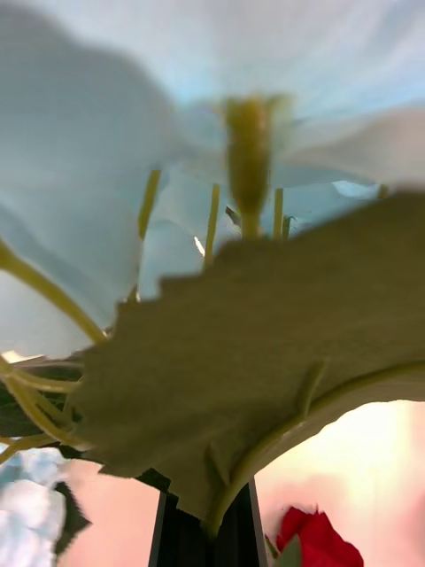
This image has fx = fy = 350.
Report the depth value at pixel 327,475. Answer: around 38.9 cm
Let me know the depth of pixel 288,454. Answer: around 37.7 cm
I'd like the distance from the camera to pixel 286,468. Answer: around 37.3 cm
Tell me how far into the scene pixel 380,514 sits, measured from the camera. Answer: around 40.3 cm
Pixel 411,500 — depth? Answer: around 42.2 cm
